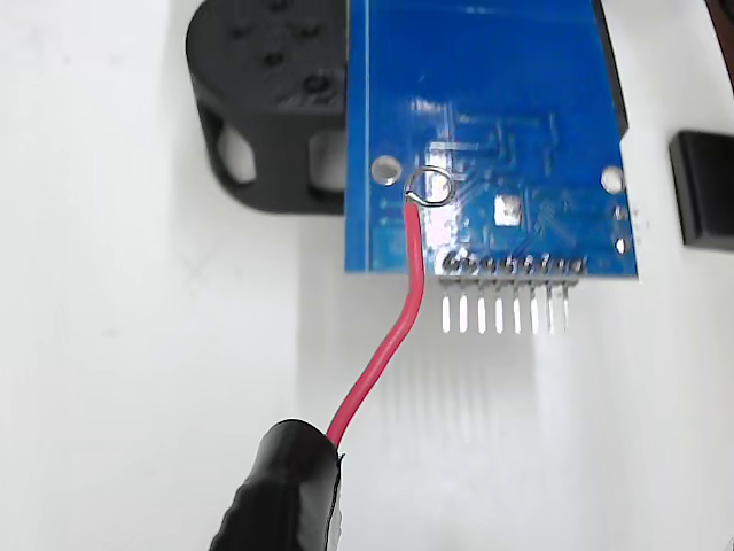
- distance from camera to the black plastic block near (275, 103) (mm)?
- 241 millimeters
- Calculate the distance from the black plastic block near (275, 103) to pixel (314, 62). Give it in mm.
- 20 millimeters
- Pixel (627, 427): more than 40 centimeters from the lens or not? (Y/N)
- N
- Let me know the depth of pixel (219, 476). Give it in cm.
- 26.6 centimeters
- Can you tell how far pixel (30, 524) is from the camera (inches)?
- 10.0 inches
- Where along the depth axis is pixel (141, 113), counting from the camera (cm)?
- 32.0 centimeters
